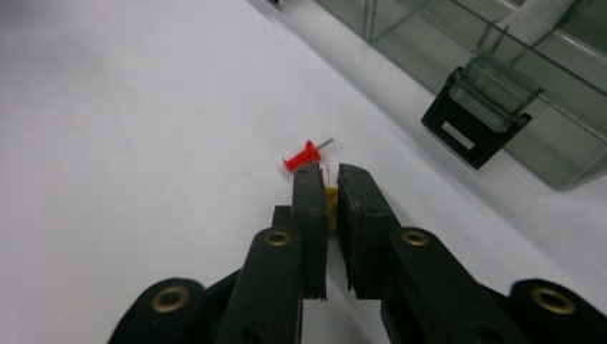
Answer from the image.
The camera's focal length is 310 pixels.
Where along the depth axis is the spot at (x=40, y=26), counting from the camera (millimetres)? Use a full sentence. The spot at (x=40, y=26) sits 172 mm from the camera.
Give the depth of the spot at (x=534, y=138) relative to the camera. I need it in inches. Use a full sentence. The camera is separated from the spot at (x=534, y=138) by 3.8 in.
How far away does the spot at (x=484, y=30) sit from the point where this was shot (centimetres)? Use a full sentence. The spot at (x=484, y=30) is at a depth of 8.8 cm.
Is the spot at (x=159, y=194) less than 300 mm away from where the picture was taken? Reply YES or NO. YES
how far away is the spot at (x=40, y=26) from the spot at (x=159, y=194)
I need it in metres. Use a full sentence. The Euclidean distance from the spot at (x=159, y=194) to the spot at (x=40, y=26) measures 0.136 m.
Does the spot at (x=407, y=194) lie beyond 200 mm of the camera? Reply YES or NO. NO
